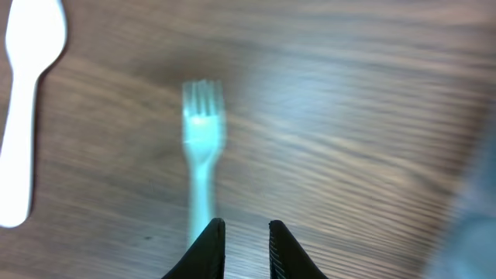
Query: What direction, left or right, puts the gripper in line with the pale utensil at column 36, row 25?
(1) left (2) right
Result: 1
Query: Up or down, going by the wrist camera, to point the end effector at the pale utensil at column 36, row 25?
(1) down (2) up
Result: 2
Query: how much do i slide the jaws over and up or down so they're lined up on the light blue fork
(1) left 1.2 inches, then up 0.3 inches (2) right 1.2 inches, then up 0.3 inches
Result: 1
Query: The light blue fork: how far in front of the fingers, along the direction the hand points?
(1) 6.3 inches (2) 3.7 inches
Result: 2
